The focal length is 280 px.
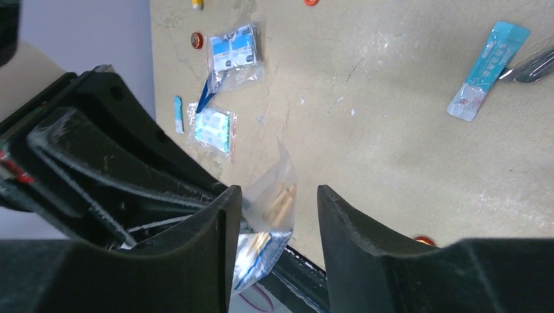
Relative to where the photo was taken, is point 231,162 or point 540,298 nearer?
point 540,298

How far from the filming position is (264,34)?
1.229ft

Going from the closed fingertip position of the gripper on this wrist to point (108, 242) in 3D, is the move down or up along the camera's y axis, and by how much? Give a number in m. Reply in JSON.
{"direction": "down", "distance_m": 0.034}

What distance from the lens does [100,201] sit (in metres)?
0.146

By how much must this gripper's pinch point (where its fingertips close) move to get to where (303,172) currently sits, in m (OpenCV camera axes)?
(0.030, 0.000, 0.238)

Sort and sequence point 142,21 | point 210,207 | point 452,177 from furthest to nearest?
point 142,21 > point 452,177 > point 210,207

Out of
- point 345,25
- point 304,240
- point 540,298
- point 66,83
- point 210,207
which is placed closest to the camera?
point 540,298

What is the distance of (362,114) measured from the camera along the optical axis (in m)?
0.309

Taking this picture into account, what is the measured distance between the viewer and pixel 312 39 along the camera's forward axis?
32.8cm

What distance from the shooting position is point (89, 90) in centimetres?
13.5

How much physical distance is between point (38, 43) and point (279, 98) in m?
0.439

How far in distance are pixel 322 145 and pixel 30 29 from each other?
521 mm

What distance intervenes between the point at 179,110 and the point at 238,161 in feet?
0.614

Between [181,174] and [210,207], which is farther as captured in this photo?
[181,174]

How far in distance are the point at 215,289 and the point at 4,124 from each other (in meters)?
0.113

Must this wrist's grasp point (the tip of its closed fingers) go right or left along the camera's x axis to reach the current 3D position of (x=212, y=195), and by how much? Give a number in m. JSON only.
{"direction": "left", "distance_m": 0.039}

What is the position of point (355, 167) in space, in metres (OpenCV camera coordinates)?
(0.086, 0.008, 0.332)

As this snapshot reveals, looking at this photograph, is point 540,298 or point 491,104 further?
point 491,104

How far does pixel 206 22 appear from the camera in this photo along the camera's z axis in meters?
0.449

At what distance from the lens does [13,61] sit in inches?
4.85

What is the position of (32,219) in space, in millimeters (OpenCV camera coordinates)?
(-507, 118, 570)

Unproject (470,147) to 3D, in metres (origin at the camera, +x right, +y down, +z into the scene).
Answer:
(0.166, -0.012, 0.248)

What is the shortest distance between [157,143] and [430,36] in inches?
9.52

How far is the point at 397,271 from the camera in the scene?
0.048 meters

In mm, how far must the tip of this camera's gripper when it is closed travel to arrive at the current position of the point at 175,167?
61

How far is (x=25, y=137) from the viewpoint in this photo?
115 mm

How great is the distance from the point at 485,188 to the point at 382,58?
15.3 cm
